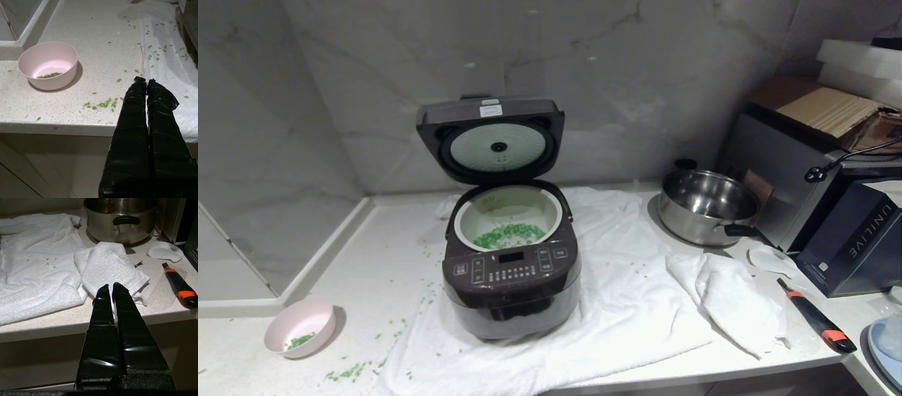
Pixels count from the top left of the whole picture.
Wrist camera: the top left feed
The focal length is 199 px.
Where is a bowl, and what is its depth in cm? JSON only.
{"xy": [48, 65], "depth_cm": 45.1}
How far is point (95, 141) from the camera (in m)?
0.42
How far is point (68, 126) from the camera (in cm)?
36.6
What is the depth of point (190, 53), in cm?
48.5
